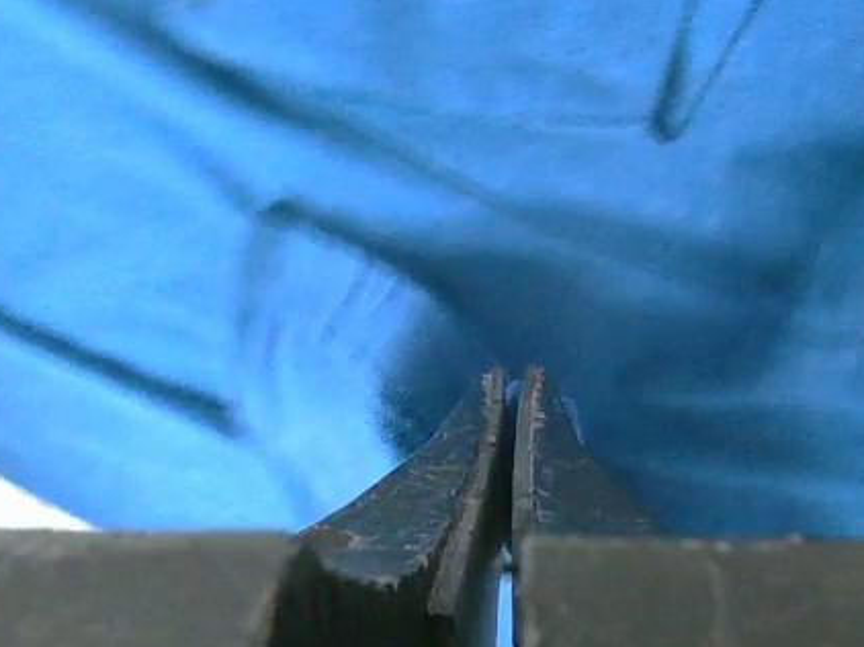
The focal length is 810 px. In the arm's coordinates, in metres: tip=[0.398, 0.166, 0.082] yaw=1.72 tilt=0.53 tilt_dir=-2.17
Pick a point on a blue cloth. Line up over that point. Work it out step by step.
Blue cloth: at (584, 89)
Spot straight below the gripper: (617, 259)
Gap right in the image ≈ -0.006 m
Gap up in the image ≈ 0.042 m
Image right, in the arm's axes = (cos(yaw), sin(yaw)) = (cos(1.72), sin(1.72)) = (-0.149, 0.989)
Image up, in the arm's axes = (-sin(yaw), cos(yaw)) = (-0.989, -0.149)
Move = gap right × image right + gap up × image up = -0.006 × (-0.149, 0.989) + 0.042 × (-0.989, -0.149) = (-0.041, -0.012) m
Target = tip + move = (0.398, 0.166) + (-0.041, -0.012) = (0.357, 0.154) m
Distance to move = √((-0.041)² + (-0.012)²) = 0.043 m
Lined up before the move (within 0.02 m)? 0.043 ≥ 0.02, so no
